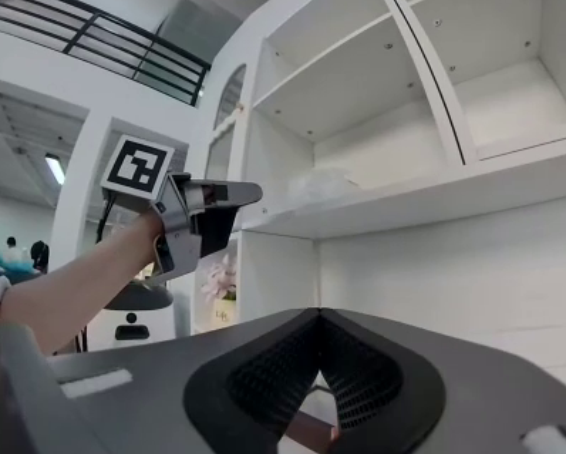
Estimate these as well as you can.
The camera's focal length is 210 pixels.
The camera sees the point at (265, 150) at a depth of 0.534 m.
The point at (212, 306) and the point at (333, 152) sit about 0.586 m from each other.
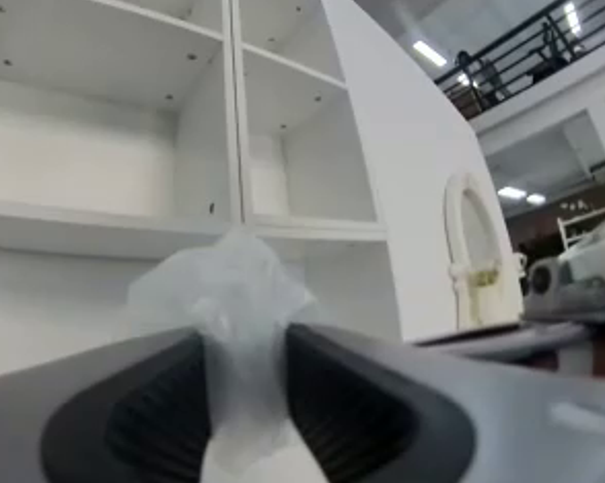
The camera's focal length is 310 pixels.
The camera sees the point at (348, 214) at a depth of 0.615 m.
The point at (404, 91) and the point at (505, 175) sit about 4.642 m from each other.
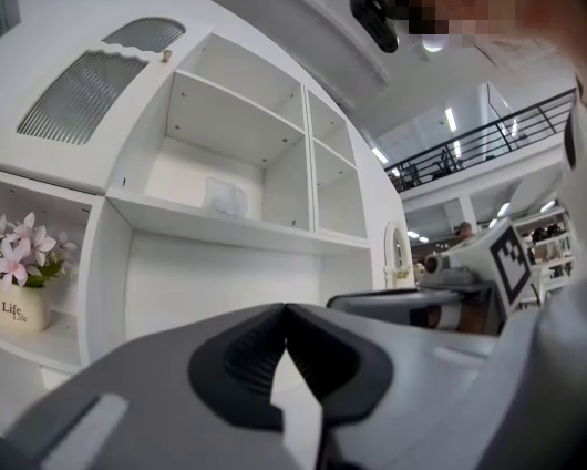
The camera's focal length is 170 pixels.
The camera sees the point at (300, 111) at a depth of 0.506 m.
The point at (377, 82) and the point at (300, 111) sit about 5.321 m from each other.
